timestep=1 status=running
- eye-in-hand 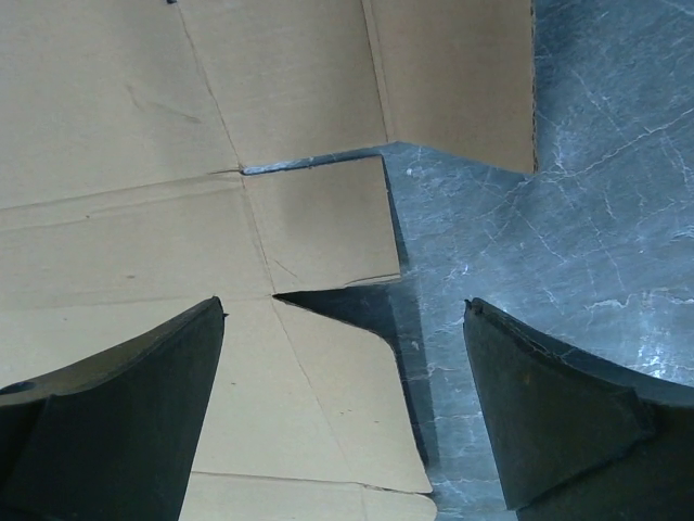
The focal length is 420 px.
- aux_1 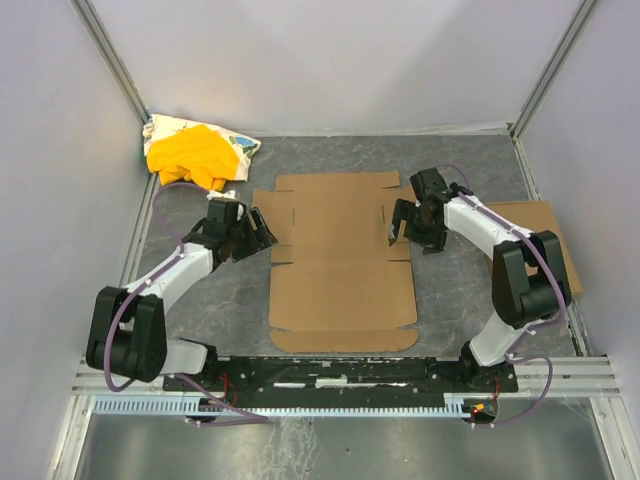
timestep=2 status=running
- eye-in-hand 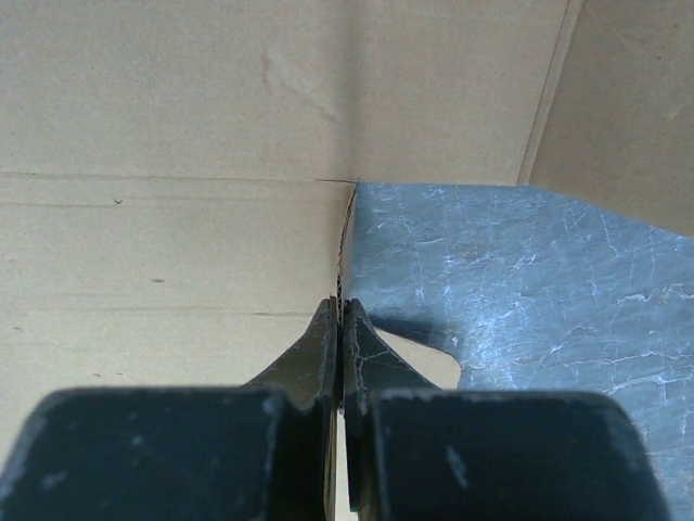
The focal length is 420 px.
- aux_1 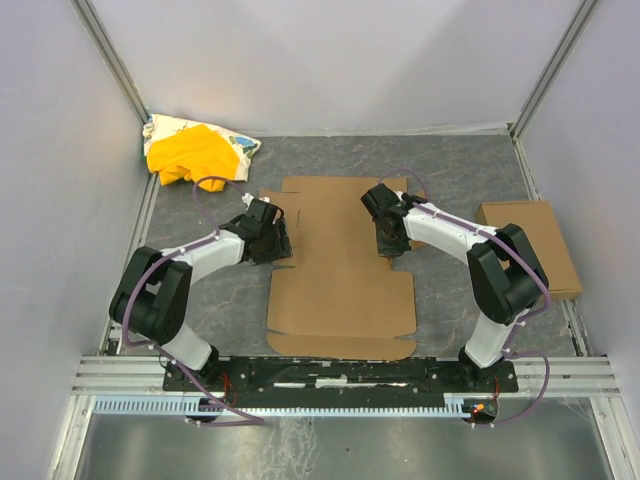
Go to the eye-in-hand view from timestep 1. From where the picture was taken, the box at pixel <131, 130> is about 7 inches away.
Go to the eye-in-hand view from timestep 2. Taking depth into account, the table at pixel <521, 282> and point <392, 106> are 4 inches apart.
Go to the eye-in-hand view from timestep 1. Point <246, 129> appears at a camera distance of 6 inches.
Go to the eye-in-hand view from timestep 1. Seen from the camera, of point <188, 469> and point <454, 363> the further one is point <454, 363>.
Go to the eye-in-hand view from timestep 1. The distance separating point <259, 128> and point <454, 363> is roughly 6 inches.
